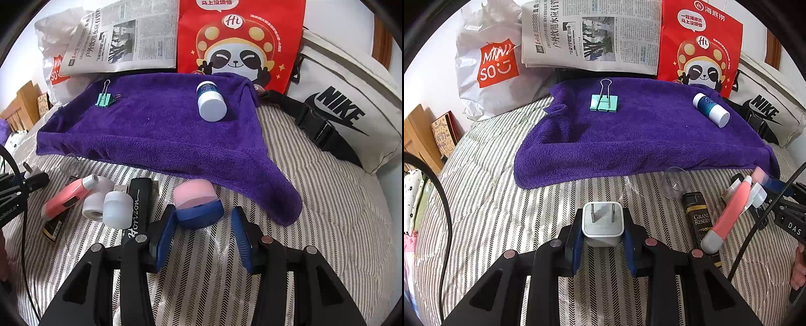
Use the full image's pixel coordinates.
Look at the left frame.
Operator: teleop here, will the white cap @ (x=211, y=103) fit between the pads at 0.9 inches open? True or false?
Robot: false
Operator: Which is the closer of the two, the purple towel @ (x=151, y=131) or the green binder clip @ (x=104, y=100)?
Robot: the purple towel
Operator: What is the depth value of the tape roll @ (x=97, y=203), in inches?
Robot: about 3.7 inches
